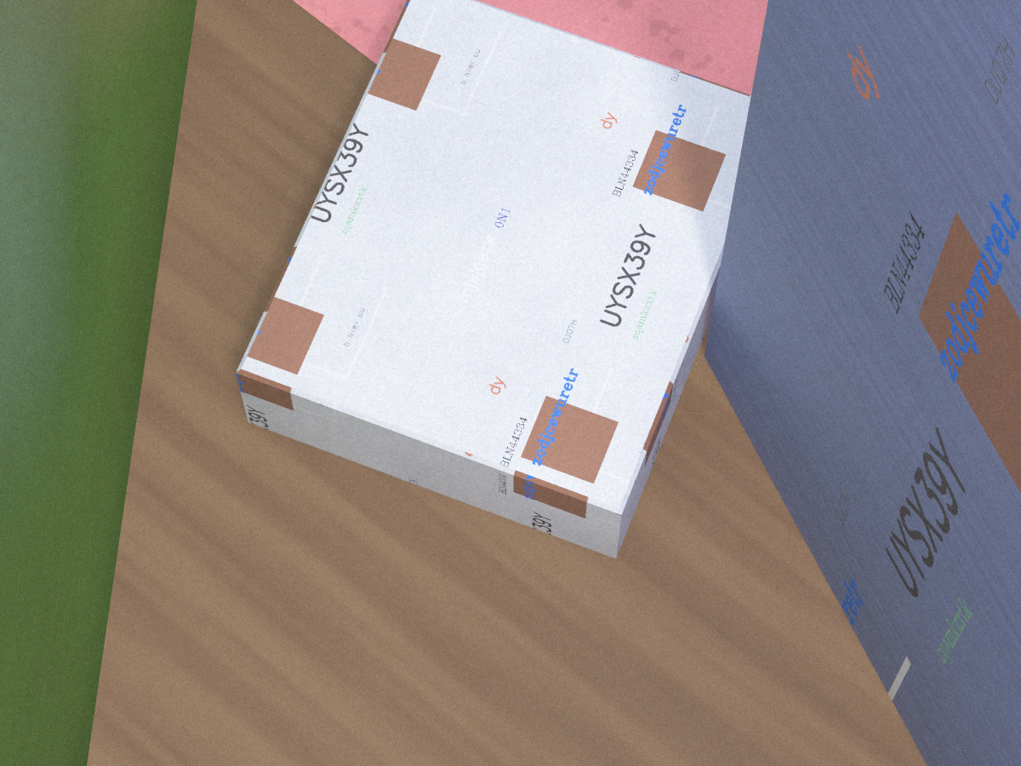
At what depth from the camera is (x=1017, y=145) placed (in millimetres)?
333

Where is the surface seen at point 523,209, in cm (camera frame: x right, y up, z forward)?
(0.2, 3.2, 51.2)

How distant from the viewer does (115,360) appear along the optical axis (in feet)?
1.631

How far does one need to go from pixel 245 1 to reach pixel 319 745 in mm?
157

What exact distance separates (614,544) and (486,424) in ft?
0.113

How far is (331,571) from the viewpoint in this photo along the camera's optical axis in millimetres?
515

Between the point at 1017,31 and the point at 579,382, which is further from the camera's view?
the point at 579,382

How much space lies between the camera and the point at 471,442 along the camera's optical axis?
49.5 cm

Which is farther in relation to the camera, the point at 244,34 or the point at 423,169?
the point at 244,34

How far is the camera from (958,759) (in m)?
0.478

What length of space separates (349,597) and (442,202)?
76 mm

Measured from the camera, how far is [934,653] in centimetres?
46.4

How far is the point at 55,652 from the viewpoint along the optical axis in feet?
1.516

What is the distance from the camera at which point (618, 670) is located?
508 millimetres

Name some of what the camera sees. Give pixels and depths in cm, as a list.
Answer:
- box (505, 270): 50.7 cm

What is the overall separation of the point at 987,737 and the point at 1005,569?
0.057 m

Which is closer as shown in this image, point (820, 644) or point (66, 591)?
point (66, 591)

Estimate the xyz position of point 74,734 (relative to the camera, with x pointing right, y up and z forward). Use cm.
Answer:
(-7.8, -6.2, 48.6)
